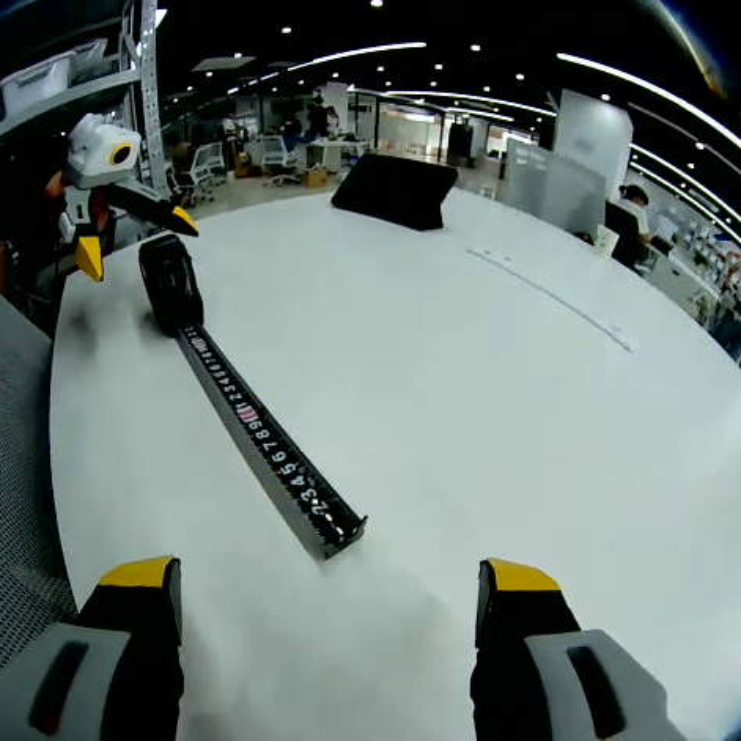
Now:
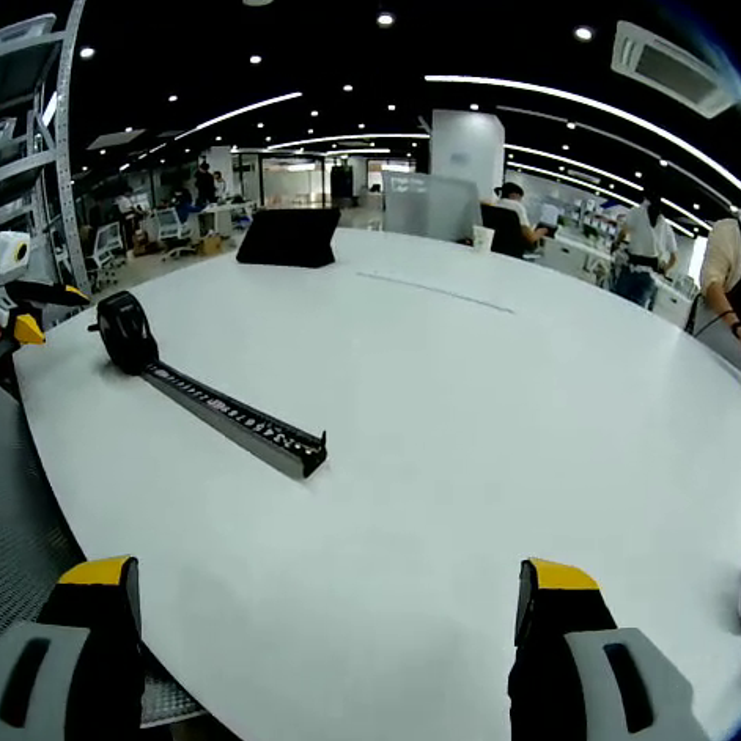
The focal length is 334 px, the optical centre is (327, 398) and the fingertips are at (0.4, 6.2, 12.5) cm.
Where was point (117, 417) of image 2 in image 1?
[142, 390]
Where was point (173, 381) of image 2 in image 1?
[208, 361]
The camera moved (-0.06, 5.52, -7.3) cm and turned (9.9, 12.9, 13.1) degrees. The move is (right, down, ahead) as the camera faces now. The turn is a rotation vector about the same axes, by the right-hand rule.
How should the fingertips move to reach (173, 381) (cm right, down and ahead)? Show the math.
Same point in image 1: (208, 361)
Lens distortion: small
With the camera's turn undone = (208, 361) rotated by (-9.9, -12.9, -13.1) degrees = (115, 458)
Disparity in y = 458 - 381 = 77 px
Pixels from centre = 458 - 398 = 60 px
Depth = (focal length * move down - pixels from centre * move ahead) / disparity = (334 * 5.52 - 60 * (-7.3)) / 77 = (1843.68 - (-438)) / 77 = 2281.68 / 77 = 29.6 cm
Right of the camera ~ -14.7 cm
Down from the camera ~ -1.6 cm
From the fingertips = (right, down, depth) - fingertips = (-14.7, -1.6, 29.6) - (0.4, 6.2, 12.5) = (-15.1, -7.8, 17.1) cm
Between the fingers? no
